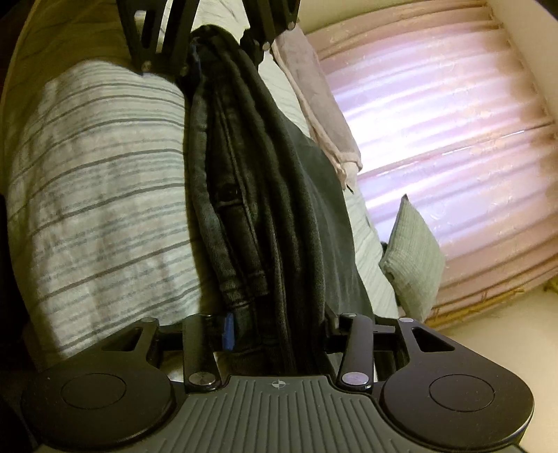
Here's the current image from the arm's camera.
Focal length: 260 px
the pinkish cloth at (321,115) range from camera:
63 cm.
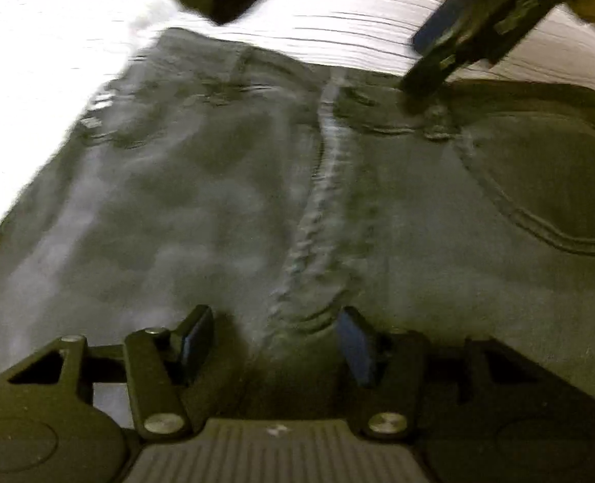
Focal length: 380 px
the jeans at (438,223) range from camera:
18 cm.
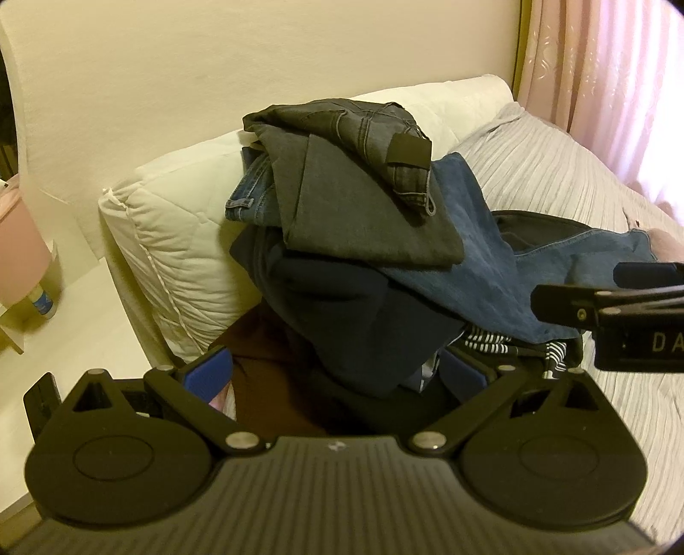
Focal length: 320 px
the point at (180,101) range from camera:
43 cm.
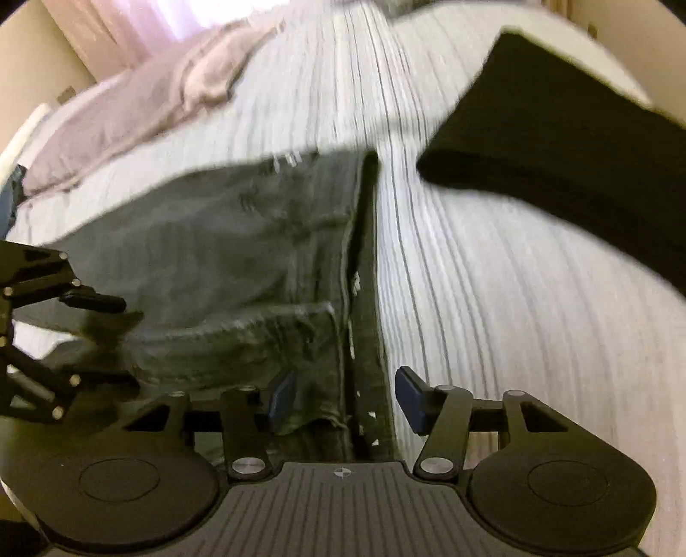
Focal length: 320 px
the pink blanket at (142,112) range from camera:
45 cm.
